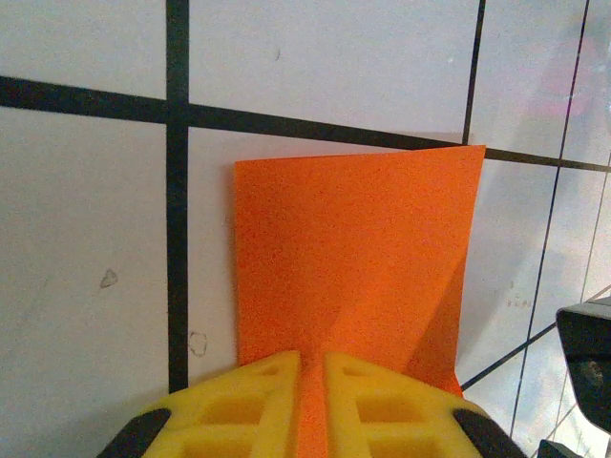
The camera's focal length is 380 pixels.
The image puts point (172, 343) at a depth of 7.2 centimetres.
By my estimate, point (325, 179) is 8.8 centimetres from the camera.
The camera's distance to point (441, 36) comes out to 11.0 centimetres.
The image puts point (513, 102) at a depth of 14.7 centimetres.
